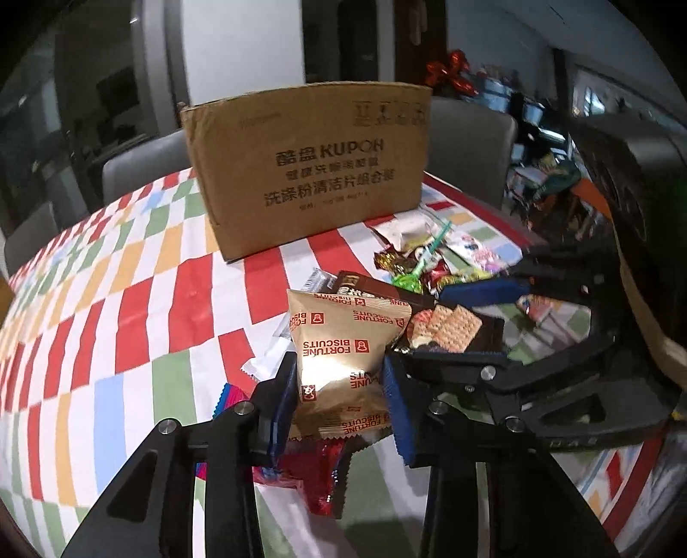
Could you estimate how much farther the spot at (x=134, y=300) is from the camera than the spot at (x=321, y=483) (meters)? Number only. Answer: 0.114
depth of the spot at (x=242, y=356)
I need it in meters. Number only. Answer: 0.169
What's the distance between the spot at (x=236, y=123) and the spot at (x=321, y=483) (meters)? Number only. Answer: 0.230
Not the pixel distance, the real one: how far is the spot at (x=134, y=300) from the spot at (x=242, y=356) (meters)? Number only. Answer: 0.154
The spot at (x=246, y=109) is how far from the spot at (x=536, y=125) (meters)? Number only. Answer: 3.923
